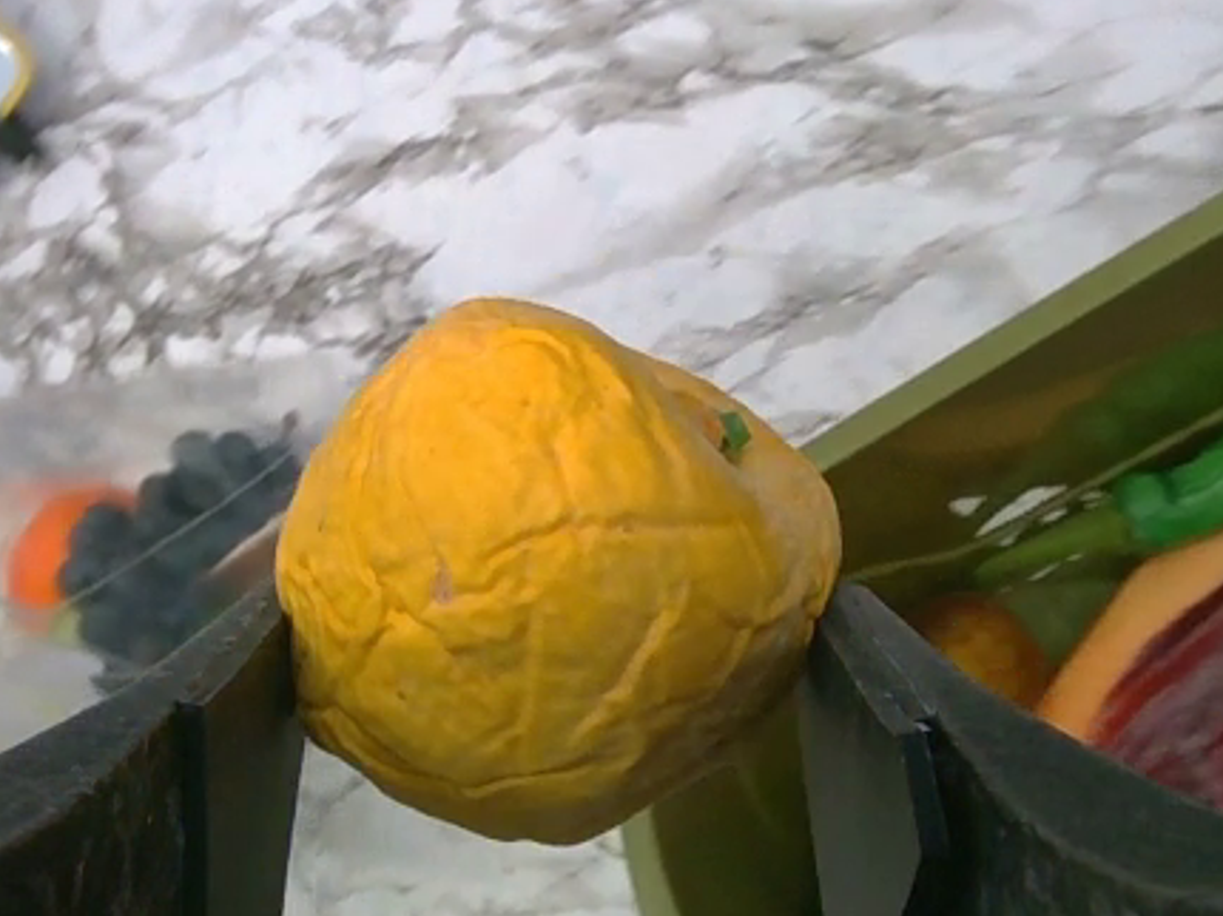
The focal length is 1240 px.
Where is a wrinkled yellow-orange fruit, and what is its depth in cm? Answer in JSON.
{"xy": [553, 570], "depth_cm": 11.0}
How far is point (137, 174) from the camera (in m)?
0.632
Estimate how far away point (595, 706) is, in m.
0.113
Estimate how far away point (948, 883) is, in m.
0.082
